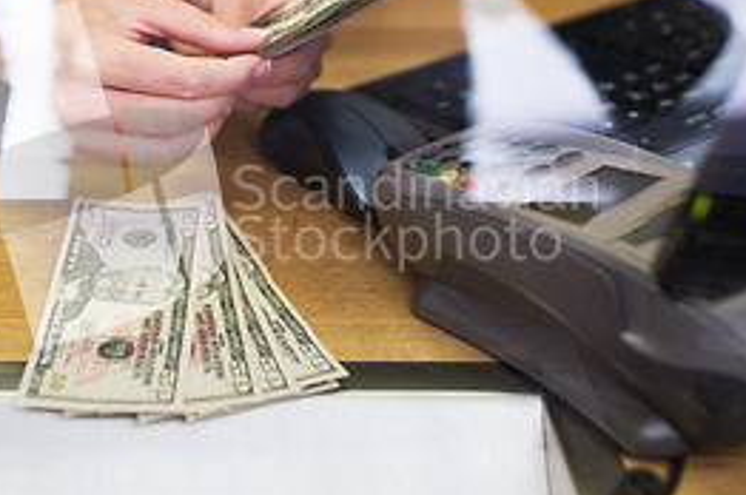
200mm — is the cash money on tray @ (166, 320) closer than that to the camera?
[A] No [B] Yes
A

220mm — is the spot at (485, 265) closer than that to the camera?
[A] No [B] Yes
A

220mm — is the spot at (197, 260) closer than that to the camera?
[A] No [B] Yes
A

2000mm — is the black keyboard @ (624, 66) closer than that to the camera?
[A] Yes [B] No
A

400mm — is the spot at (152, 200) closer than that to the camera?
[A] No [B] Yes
A

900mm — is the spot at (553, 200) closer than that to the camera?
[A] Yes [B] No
A

